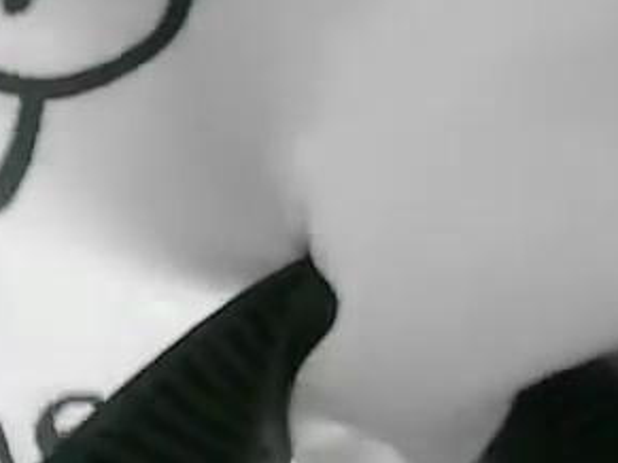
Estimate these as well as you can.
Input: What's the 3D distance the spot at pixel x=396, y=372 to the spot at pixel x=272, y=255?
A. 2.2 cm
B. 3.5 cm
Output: A.
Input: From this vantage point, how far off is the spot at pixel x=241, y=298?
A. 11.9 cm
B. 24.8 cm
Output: A.
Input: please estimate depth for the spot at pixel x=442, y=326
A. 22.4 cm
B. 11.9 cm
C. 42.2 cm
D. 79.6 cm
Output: B.
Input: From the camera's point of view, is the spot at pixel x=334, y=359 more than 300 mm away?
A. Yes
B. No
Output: B.
